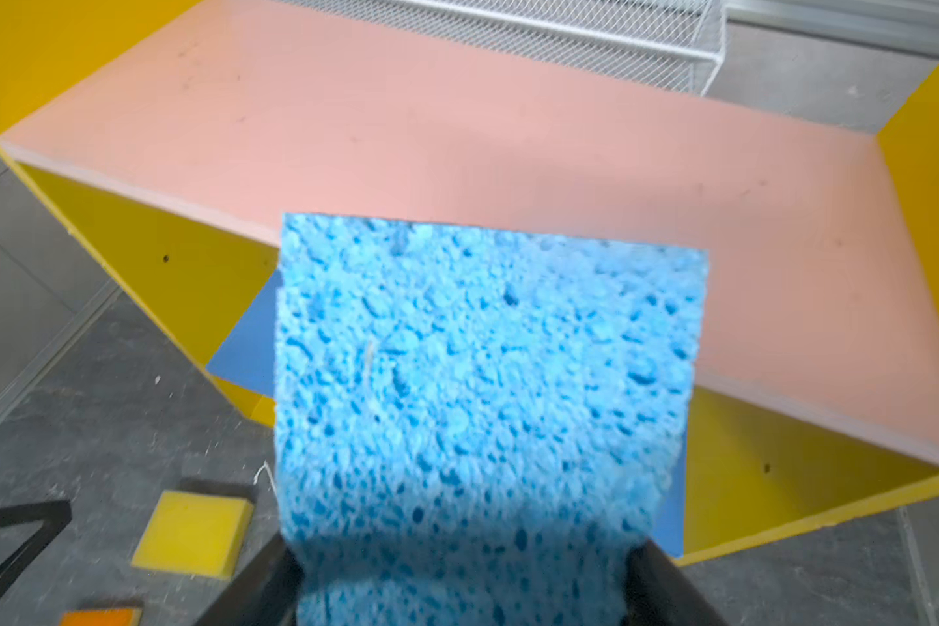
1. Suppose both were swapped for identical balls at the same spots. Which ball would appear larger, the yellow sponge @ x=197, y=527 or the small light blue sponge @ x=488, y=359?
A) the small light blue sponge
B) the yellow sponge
A)
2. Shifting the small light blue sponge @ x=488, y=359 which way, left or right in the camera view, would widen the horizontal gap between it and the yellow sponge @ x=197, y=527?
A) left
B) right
B)
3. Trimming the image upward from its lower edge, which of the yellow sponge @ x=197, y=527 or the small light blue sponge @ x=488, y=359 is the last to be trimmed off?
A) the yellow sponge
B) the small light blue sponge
B)
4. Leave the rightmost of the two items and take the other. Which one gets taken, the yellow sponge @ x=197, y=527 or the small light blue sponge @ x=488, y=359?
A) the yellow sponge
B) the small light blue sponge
A)
